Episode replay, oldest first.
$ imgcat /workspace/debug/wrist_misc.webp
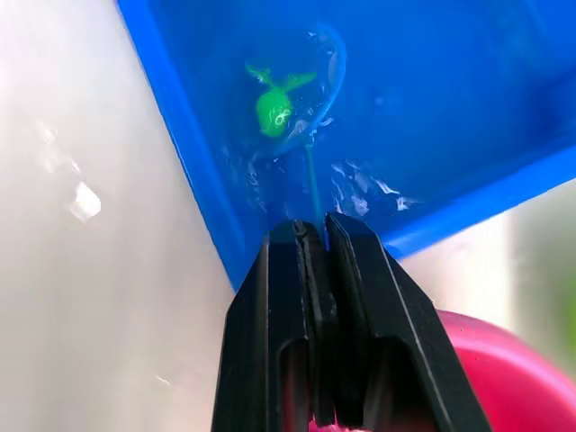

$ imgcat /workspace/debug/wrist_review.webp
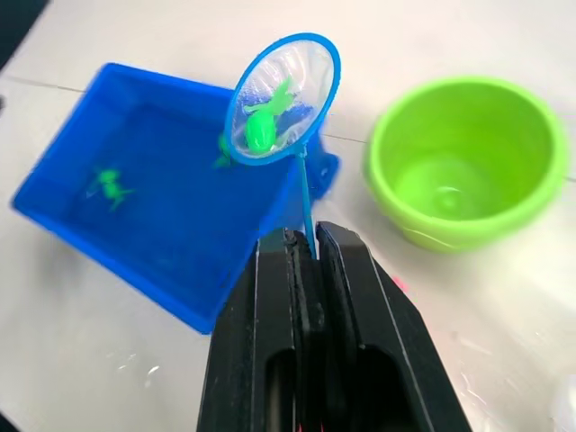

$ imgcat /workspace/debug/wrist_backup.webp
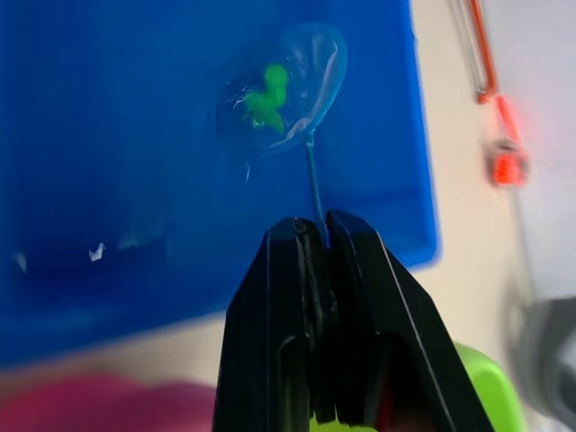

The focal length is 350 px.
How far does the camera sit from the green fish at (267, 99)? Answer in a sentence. The depth of the green fish at (267, 99) is 17.8 cm.
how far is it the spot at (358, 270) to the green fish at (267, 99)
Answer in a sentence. The Euclidean distance from the spot at (358, 270) to the green fish at (267, 99) measures 13.4 cm.
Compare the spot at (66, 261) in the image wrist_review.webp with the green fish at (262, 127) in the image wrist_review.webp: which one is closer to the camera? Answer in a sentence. Depth-wise, of the spot at (66, 261) in the image wrist_review.webp and the green fish at (262, 127) in the image wrist_review.webp, the nearer is the green fish at (262, 127) in the image wrist_review.webp.
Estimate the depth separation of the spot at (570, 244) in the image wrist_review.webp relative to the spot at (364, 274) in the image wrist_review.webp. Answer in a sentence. Relative to the spot at (364, 274) in the image wrist_review.webp, the spot at (570, 244) in the image wrist_review.webp is further back by 19.1 cm.
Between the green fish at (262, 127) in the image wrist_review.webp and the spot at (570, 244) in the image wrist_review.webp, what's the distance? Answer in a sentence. The direct distance between the green fish at (262, 127) in the image wrist_review.webp and the spot at (570, 244) in the image wrist_review.webp works out to 24.6 cm.
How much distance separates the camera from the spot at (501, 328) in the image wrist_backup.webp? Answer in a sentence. The camera sees the spot at (501, 328) in the image wrist_backup.webp at a depth of 48.1 cm.
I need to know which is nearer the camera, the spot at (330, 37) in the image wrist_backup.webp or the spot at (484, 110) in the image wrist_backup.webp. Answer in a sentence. When the spot at (330, 37) in the image wrist_backup.webp and the spot at (484, 110) in the image wrist_backup.webp are compared by distance to the camera, the closer is the spot at (330, 37) in the image wrist_backup.webp.
